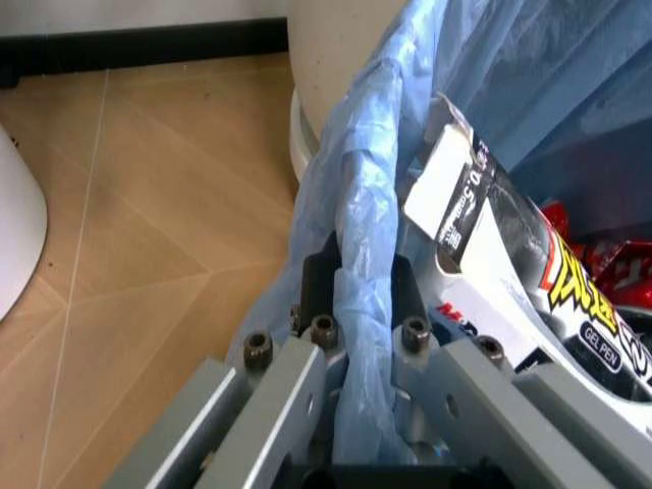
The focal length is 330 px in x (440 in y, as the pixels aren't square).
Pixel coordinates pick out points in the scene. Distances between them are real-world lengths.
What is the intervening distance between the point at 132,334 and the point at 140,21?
0.508 meters

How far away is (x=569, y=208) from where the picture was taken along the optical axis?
202 millimetres

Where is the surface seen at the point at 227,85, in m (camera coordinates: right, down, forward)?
(-0.205, -0.266, 0.722)

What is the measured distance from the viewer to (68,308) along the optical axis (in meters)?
0.476

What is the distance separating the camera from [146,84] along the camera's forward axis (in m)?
0.706

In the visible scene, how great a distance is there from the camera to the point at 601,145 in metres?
0.173

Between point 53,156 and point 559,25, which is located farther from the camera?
point 53,156

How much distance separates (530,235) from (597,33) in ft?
0.305

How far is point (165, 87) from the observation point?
0.706 m

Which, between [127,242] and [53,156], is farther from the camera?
[53,156]

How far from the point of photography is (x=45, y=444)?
0.398m

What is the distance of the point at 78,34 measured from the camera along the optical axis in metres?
0.669

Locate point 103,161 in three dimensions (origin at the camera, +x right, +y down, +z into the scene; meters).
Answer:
(-0.400, -0.118, 0.603)

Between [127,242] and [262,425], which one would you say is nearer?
[262,425]

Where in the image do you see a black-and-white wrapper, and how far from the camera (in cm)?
(508,255), 11.6 cm

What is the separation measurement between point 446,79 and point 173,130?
611 mm

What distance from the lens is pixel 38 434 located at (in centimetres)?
40.2

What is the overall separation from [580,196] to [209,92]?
0.687m
